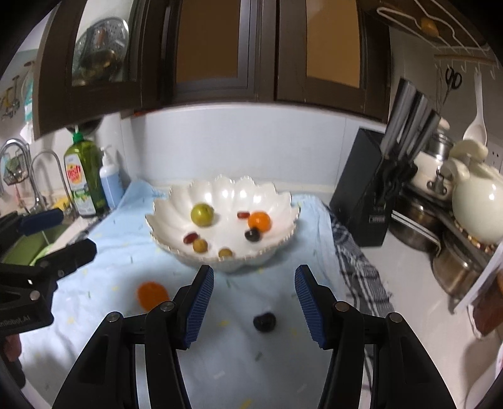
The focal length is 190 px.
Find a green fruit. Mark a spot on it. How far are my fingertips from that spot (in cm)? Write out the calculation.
Where the fingertips would meet: pixel (255, 270), depth: about 12.9 cm
Green fruit: pixel (201, 215), depth: about 37.0 cm
Forward = object depth - fingertip depth = 37.0 - 12.9 = 24.1 cm
Right of the fingertips: about -10.4 cm
Down from the fingertips: about -4.0 cm
Total distance = sqrt(forward^2 + right^2 + down^2) = sqrt(24.1^2 + (-10.4)^2 + (-4.0)^2) = 26.6 cm
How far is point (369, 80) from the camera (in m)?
0.382
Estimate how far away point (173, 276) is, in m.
0.284
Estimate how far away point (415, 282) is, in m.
0.266
